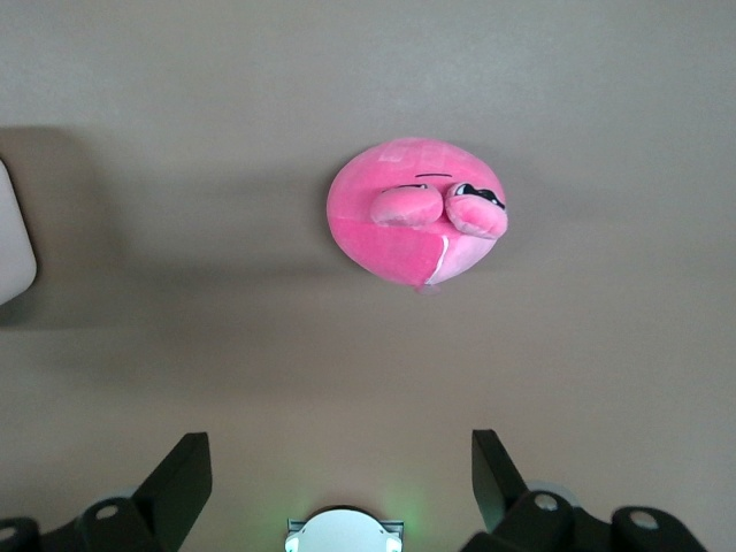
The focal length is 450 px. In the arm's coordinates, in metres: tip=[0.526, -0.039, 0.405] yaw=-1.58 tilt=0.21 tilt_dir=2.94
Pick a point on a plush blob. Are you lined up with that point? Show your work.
Plush blob: pixel (418, 206)
Spot straight below the gripper: (367, 245)
Offset right in the picture ≈ 0.043 m
Offset up in the picture ≈ 0.050 m
Picture right, in the arm's axes = (cos(yaw), sin(yaw)) = (cos(-1.58), sin(-1.58)) = (-0.009, -1.000)
Picture up, in the arm's axes = (-sin(yaw), cos(yaw)) = (1.000, -0.009)
Move = offset right × picture right + offset up × picture up = 0.043 × (-0.009, -1.000) + 0.050 × (1.000, -0.009) = (0.050, -0.043) m
Goal = tip + move = (0.526, -0.039) + (0.050, -0.043) = (0.576, -0.082) m
Distance to move = √(0.050² + (-0.043)²) = 0.066 m
Lined up (within 0.02 m)? 0.066 ≥ 0.02, so no
